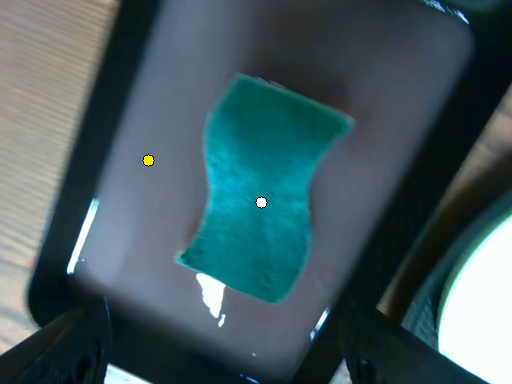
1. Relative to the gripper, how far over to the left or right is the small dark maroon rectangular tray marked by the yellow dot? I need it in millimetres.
Left 50 mm
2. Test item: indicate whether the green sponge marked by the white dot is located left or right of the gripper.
Right
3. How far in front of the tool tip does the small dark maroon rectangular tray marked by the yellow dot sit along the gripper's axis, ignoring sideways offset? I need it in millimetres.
About 141 mm
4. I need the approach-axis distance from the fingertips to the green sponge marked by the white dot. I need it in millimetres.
About 102 mm
